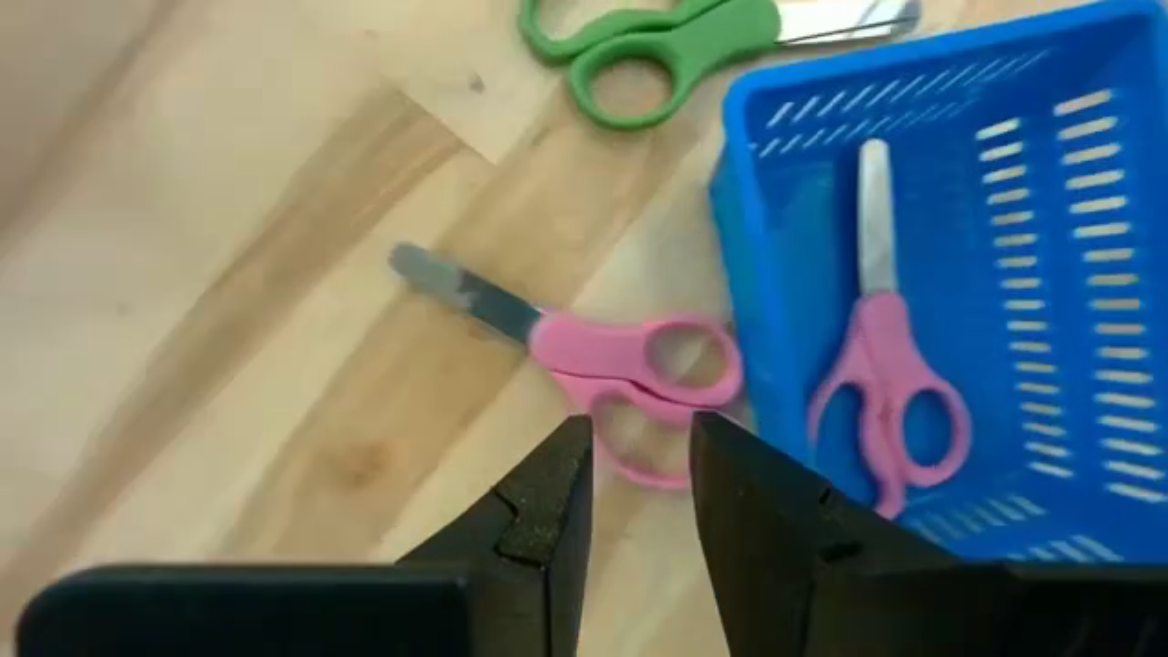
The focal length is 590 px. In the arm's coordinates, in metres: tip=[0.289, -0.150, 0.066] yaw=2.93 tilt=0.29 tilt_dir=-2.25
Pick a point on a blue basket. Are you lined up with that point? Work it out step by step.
Blue basket: pixel (1079, 218)
Going straight down, the gripper lands at: (590, 372)
Offset right in the picture ≈ 0.144 m
Offset up in the picture ≈ 0.046 m
Picture right, in the arm's axes = (cos(yaw), sin(yaw)) = (cos(2.93), sin(2.93)) = (-0.978, 0.210)
Picture up, in the arm's axes = (-sin(yaw), cos(yaw)) = (-0.210, -0.978)
Move = offset right * picture right + offset up * picture up = 0.144 * (-0.978, 0.210) + 0.046 * (-0.210, -0.978) = (-0.150, -0.015) m
Target = tip + move = (0.289, -0.150) + (-0.150, -0.015) = (0.139, -0.165) m
Length of the move = sqrt((-0.150)^2 + (-0.015)^2) = 0.151 m
Lined up (within 0.02 m)? 0.151 >= 0.02, so no
